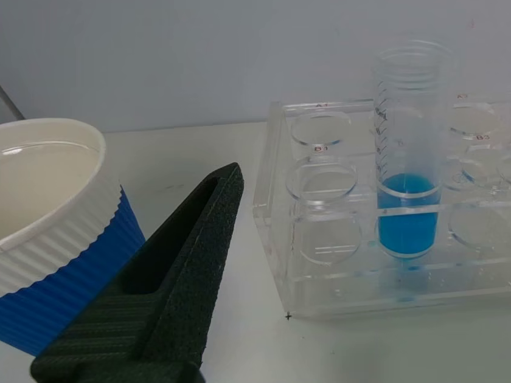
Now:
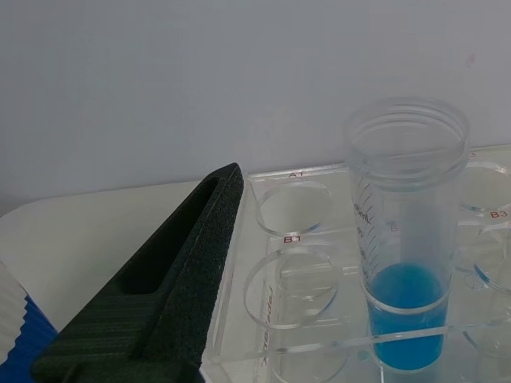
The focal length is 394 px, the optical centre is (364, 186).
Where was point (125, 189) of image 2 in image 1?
[173, 115]
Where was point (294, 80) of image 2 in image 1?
[323, 24]
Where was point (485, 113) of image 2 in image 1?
[477, 61]
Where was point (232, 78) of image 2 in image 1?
[273, 19]
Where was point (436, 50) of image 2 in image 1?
[440, 3]
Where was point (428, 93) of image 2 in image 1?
[432, 40]
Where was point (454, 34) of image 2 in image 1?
out of view
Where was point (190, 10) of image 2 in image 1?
out of view
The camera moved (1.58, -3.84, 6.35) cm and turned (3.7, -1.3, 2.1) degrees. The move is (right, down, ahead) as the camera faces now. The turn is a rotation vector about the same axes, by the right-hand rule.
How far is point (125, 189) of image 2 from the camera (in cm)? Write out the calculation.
Same point in image 1: (173, 115)
Lens distortion: small
Without the rotation = (173, 115) rotated by (-3.7, 1.3, -2.1) degrees = (184, 148)
Disparity in x = 184 - 125 = 59 px
Pixels from centre = 184 - 364 = -180 px
Depth = (focal length × move right - pixels from centre × move ahead) / disparity = (394 × 1.58 - (-180) × 6.35) / 59 = (622.52 - (-1143)) / 59 = 1765.52 / 59 = 29.9 cm
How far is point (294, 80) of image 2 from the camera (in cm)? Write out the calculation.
Same point in image 1: (323, 24)
Lens distortion: small
Without the rotation = (323, 24) rotated by (-3.7, 1.3, -2.1) degrees = (328, 55)
Disparity in x = 328 - 294 = 34 px
Pixels from centre = 328 - 364 = -36 px
Depth = (focal length × move right - pixels from centre × move ahead) / disparity = (394 × 1.58 - (-36) × 6.35) / 34 = (622.52 - (-228.6)) / 34 = 851.12 / 34 = 25.0 cm
